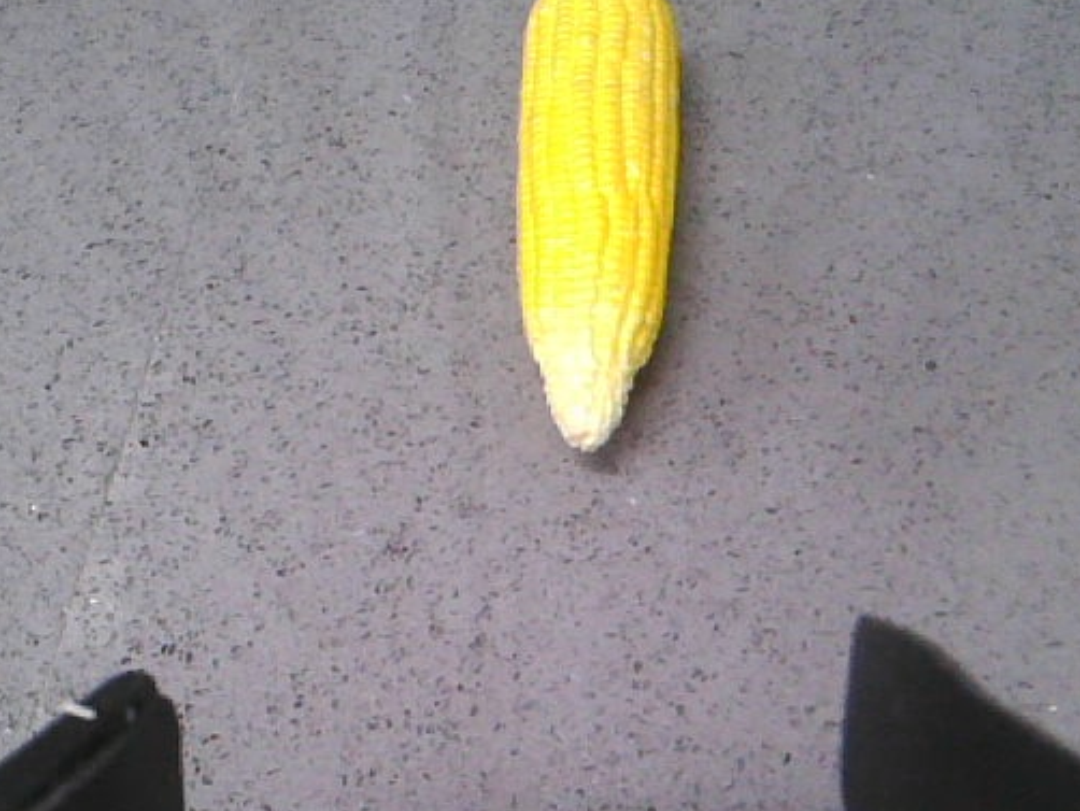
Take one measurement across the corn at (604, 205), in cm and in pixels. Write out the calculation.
True size ≈ 4.6 cm
Edge pixels: (517, 203), (672, 207)
Apparent size = sqrt((672 - 517)^2 + (207 - 203)^2) = 155 px
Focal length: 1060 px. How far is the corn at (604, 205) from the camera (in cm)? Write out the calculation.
Depth = focal length * true size / apparent size = 1060 * 4.6 / 155 = 31.5 cm
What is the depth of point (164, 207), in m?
0.363
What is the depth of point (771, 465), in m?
0.303
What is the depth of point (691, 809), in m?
0.252
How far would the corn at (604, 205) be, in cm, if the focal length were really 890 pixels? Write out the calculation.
Depth = focal length * true size / apparent size = 890 * 4.6 / 155 = 26.4 cm
